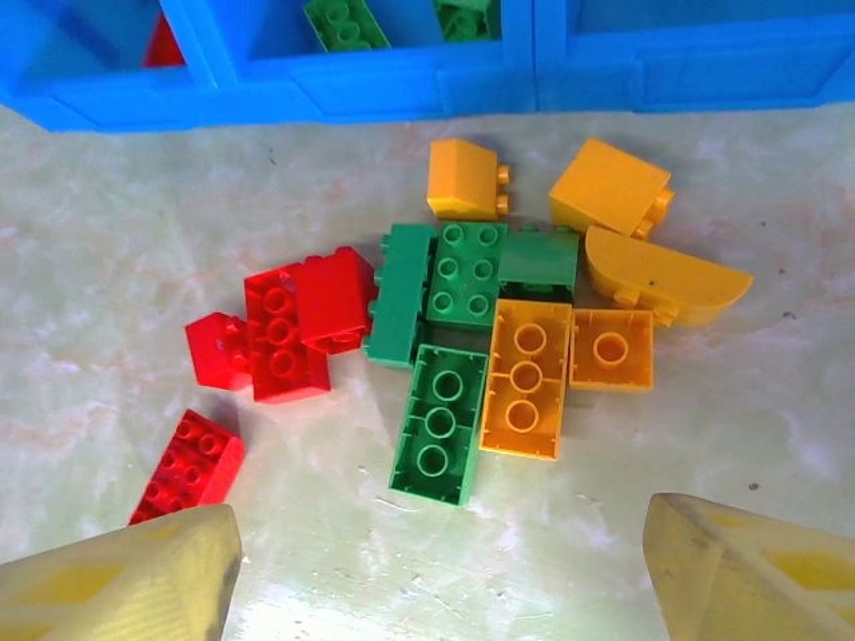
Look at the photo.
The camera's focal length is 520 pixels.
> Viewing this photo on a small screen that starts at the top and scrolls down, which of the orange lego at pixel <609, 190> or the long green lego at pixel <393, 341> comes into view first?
the orange lego
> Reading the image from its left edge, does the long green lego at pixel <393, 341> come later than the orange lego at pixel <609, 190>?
no
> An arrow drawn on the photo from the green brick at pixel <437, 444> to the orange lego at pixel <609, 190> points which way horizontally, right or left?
right
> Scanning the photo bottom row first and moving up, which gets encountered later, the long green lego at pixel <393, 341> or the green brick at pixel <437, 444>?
the long green lego
